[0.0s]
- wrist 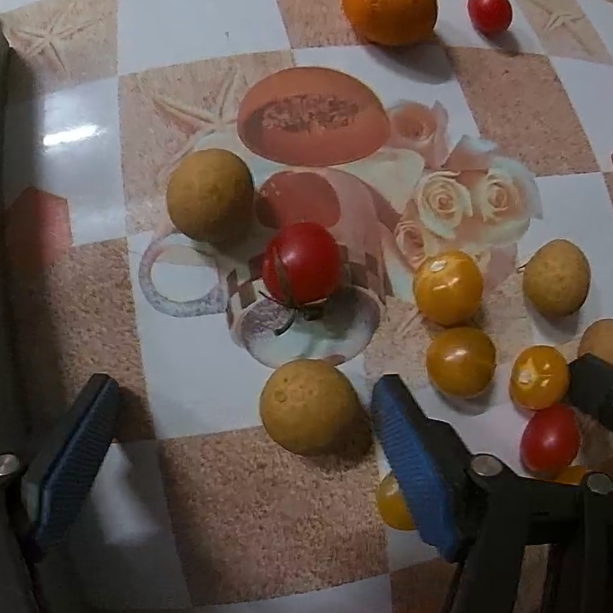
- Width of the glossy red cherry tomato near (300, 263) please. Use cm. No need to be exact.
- Around 2 cm across.
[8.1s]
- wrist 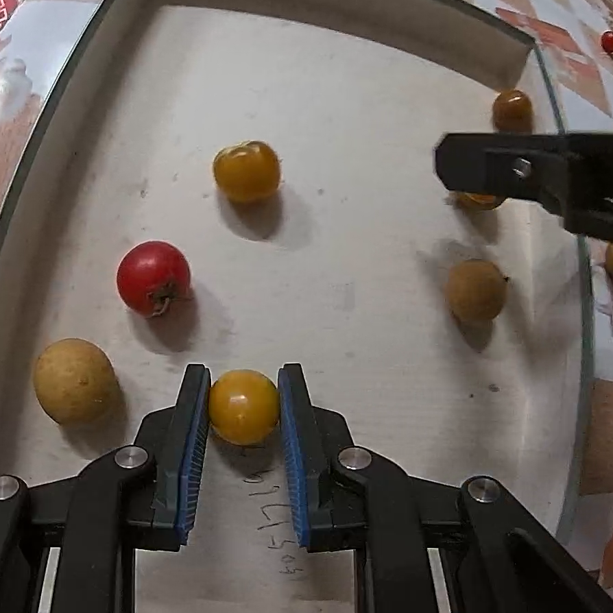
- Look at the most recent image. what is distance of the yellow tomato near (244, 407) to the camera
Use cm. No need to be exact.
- I'd estimate 11 cm.
